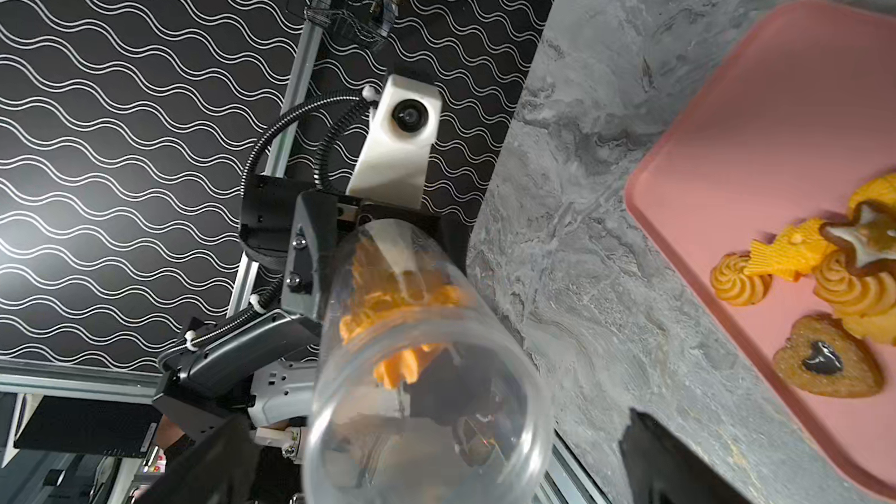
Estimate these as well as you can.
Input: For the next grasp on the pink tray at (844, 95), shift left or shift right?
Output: right
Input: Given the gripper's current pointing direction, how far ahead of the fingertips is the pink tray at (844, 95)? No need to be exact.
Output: 0.23 m
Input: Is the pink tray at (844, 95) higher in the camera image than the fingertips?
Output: yes
